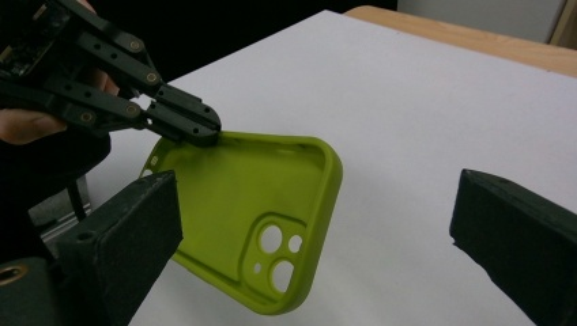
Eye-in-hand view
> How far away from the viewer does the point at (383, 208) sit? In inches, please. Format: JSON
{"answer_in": 9.8}
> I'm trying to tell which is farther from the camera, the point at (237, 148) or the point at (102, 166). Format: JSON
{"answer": "point at (102, 166)"}
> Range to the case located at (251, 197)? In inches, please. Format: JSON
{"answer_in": 5.9}
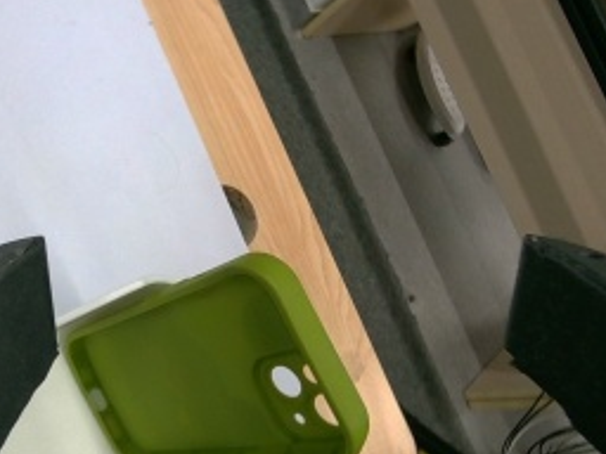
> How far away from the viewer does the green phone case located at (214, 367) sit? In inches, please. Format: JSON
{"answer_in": 7.6}
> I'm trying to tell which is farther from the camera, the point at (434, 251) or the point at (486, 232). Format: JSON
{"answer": "point at (486, 232)"}
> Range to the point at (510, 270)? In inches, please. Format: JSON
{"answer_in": 76.9}
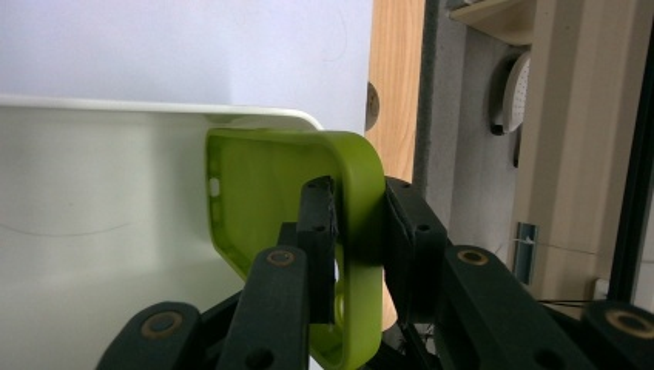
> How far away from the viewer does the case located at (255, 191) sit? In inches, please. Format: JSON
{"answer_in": 7.1}
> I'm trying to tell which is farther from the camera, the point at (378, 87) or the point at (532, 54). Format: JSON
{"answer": "point at (532, 54)"}
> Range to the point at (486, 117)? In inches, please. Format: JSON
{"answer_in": 64.9}
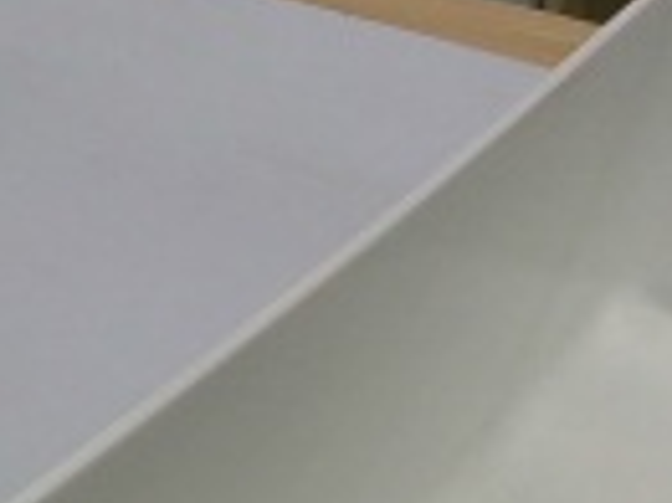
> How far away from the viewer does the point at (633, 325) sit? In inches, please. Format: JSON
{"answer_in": 12.8}
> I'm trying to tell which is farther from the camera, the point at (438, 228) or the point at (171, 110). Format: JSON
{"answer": "point at (171, 110)"}
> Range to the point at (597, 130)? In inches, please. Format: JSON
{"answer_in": 10.8}
